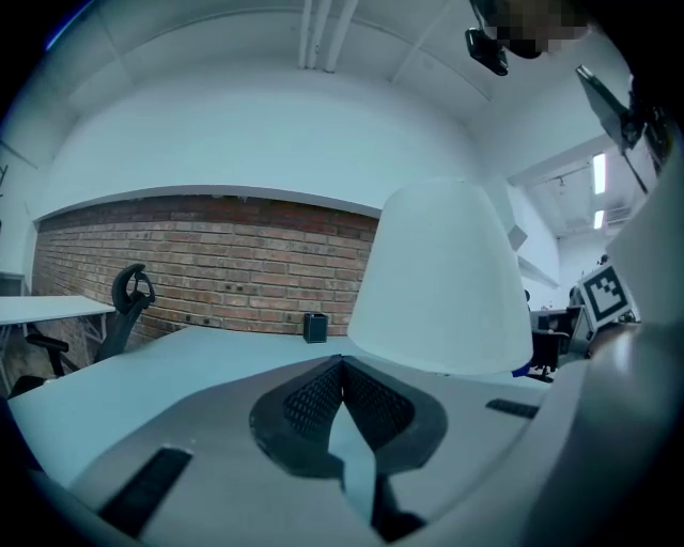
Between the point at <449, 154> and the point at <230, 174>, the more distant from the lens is the point at <449, 154>.
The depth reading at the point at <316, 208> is 850 mm.
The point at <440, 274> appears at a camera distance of 112 mm.
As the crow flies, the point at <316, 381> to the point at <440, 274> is 113 mm.
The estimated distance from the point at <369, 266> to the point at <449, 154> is 1642 mm.
